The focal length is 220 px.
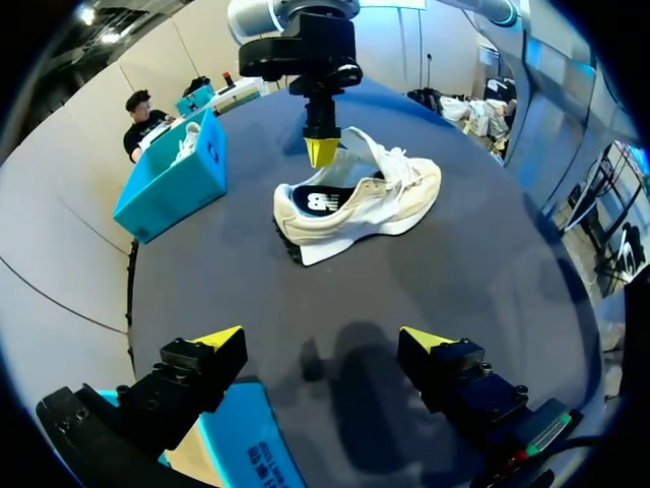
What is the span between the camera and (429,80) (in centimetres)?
167.4

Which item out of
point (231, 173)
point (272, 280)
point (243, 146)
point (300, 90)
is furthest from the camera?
point (243, 146)

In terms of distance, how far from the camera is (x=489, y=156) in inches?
14.96

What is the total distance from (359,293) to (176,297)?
1.155 feet

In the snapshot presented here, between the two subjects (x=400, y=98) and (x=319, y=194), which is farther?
(x=400, y=98)

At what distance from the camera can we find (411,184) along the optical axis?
28.4cm

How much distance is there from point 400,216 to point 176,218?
506mm

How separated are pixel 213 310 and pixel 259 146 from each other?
0.449m

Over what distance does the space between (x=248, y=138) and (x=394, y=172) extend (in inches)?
20.59

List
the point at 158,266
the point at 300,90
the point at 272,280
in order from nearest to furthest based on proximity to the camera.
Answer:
the point at 300,90 < the point at 272,280 < the point at 158,266

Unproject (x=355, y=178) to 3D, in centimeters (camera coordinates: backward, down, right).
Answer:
(-31.8, -10.9, 5.1)

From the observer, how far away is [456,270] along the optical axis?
28.0 cm

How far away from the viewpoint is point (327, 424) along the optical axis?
0.213 meters

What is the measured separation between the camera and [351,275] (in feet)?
1.023

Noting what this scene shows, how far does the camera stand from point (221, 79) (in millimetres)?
1433

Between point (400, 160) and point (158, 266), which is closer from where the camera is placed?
point (400, 160)

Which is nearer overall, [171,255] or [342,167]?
[342,167]

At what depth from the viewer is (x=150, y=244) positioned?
1.476ft

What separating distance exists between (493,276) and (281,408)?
371 millimetres

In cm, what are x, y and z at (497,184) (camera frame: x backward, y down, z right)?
(-33.7, -14.0, 37.9)

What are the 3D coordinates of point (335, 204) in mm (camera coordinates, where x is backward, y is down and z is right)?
(-292, -61, 18)

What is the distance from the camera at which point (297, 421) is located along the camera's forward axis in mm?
220

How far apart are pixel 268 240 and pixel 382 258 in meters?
0.196
